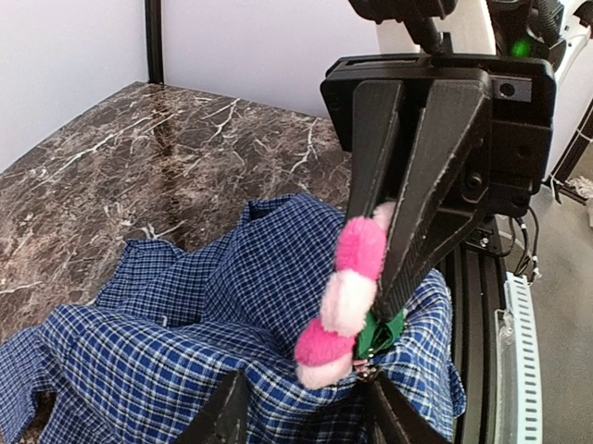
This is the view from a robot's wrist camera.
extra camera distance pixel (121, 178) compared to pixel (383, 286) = 34 centimeters
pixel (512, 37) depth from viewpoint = 14 centimeters
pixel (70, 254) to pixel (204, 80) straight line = 56 centimeters
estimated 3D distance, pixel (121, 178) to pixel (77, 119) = 27 centimeters
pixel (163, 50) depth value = 69 centimeters
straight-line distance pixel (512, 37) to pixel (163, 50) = 79 centimeters
